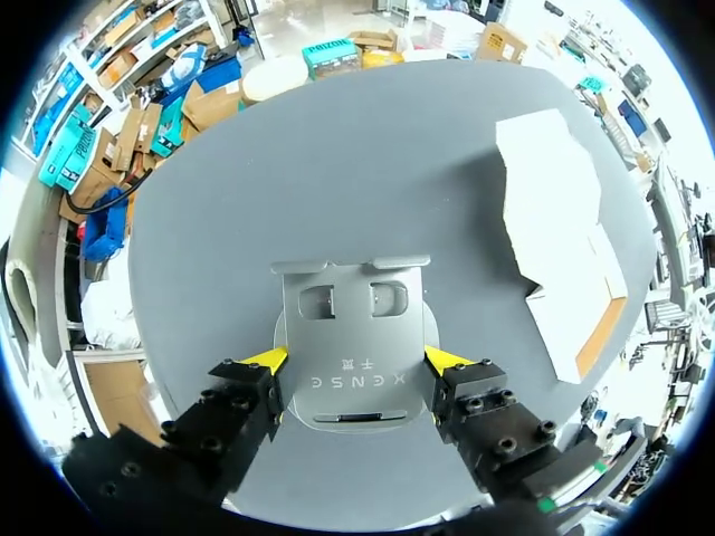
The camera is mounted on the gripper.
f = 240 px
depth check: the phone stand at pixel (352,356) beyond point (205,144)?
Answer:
no
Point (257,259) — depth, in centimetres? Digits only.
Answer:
24.4
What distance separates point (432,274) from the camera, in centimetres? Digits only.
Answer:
23.8
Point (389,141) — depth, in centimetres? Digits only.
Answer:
27.6
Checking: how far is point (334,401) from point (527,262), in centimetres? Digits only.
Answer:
19.7
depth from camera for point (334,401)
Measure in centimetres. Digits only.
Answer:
9.2
